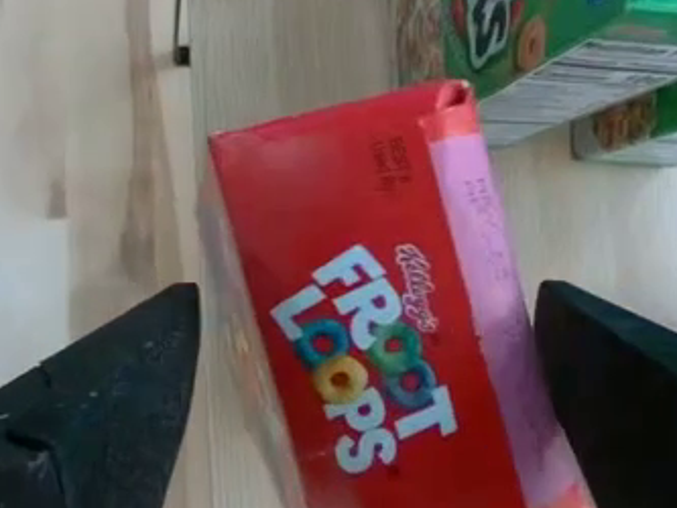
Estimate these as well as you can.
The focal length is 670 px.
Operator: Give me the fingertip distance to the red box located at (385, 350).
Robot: My estimate: 1.8 centimetres.
